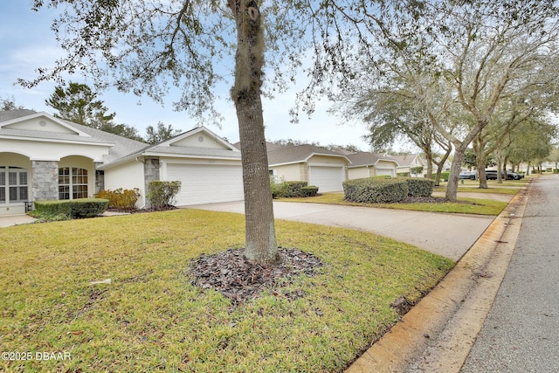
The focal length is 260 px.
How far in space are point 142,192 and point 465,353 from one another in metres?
12.6

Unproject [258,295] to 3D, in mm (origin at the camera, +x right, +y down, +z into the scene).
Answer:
(-229, 1170, 2773)

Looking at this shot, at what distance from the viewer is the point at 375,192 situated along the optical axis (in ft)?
39.2

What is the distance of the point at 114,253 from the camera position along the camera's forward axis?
439cm

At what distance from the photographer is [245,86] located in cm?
329

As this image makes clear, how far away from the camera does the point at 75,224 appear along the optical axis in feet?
24.2

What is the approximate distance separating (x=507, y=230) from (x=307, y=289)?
6.73 m

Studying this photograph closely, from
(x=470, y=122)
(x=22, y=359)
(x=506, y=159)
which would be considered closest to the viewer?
(x=22, y=359)

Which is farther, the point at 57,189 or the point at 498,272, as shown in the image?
the point at 57,189

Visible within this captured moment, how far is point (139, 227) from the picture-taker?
678 cm

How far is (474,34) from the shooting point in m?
4.30

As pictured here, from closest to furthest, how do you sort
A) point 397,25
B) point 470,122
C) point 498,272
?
point 498,272
point 397,25
point 470,122

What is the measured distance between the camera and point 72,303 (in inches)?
105

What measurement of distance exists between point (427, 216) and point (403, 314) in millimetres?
6724

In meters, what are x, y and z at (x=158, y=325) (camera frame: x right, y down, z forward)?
(-1.07, 1.23, 2.28)

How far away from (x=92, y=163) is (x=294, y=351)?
54.2 feet

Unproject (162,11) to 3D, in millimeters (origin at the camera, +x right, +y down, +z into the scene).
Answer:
(-2445, -3663, 5426)

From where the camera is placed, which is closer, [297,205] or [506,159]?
[297,205]

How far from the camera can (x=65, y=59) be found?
445cm

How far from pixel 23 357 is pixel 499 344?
3.80 m

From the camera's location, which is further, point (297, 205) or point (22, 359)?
point (297, 205)

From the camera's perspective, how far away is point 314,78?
578 cm

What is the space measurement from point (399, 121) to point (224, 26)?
17.2 meters
